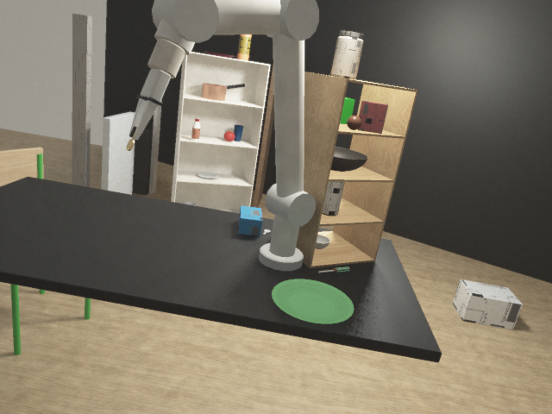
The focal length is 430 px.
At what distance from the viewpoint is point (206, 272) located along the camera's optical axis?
1.20m

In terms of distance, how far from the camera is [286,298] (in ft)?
3.67

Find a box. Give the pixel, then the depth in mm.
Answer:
(373,116), 1271 mm

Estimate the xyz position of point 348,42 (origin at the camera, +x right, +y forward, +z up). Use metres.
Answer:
(0.212, 1.242, 0.477)

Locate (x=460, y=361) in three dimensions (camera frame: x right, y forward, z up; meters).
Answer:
(1.056, 2.454, -0.888)

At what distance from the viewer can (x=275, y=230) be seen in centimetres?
127.7

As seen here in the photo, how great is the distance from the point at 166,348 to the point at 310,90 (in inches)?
60.45

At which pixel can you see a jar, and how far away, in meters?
(348, 54), 1.252 meters

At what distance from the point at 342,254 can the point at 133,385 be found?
116.2 centimetres

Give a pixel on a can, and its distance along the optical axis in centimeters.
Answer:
[333, 198], 134.7 centimeters

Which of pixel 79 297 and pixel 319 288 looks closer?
pixel 319 288

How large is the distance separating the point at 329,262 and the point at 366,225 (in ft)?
0.70

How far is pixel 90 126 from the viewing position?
8.876ft

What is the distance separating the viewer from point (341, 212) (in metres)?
1.42

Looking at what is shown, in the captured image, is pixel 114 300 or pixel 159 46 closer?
pixel 159 46

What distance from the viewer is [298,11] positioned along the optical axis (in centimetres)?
100.2

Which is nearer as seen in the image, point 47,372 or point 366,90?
point 366,90

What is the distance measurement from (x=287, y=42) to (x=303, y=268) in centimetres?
65.2

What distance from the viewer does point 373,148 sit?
56.74 inches

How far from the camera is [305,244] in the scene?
1.34m
